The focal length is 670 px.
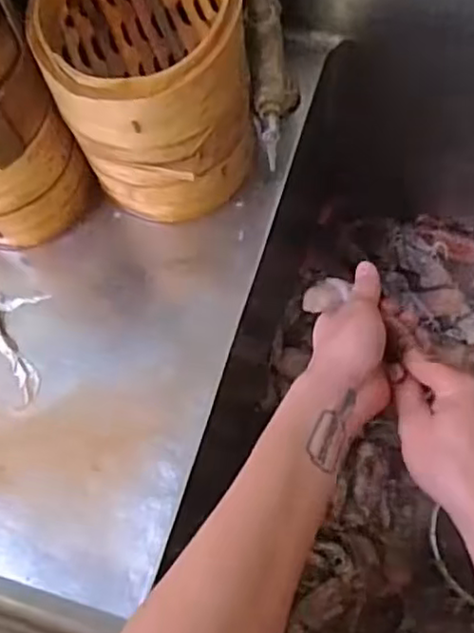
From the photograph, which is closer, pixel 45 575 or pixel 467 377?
pixel 467 377

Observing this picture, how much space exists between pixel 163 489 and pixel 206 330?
14.5 centimetres

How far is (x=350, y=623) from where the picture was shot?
79.1 centimetres

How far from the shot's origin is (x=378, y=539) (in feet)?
2.726

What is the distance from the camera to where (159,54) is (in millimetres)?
526

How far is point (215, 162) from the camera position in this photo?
587 mm

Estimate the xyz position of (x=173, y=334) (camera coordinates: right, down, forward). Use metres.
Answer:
(-0.058, 0.016, 0.612)

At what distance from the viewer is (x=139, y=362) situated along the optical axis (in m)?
0.606

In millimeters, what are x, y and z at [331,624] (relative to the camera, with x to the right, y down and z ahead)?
(112, 366, 786)

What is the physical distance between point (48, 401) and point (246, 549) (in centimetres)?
29.1

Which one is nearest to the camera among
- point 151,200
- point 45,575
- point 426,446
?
point 426,446

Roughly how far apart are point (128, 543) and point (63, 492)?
2.85 inches

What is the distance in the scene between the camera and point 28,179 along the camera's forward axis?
23.00 inches

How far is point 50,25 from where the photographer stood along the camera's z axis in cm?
53.6

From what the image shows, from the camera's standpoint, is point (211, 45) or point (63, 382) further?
point (63, 382)

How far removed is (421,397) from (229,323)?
19.4 centimetres

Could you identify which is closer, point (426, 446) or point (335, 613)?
point (426, 446)

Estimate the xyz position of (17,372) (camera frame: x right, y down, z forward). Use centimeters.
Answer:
(-19.8, 5.0, 61.1)

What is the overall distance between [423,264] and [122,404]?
52.1 cm

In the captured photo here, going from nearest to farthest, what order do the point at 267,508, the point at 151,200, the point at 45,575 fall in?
the point at 267,508, the point at 45,575, the point at 151,200

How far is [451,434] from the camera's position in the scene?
0.453m

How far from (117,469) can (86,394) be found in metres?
0.074

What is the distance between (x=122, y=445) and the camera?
1.907 ft
